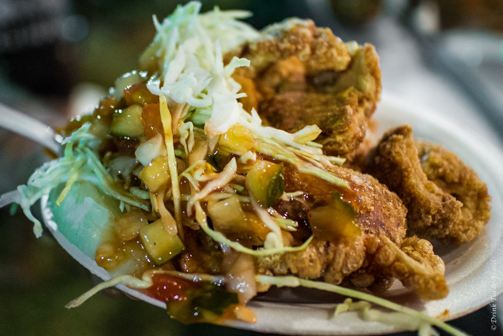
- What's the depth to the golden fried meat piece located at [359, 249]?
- 146 millimeters
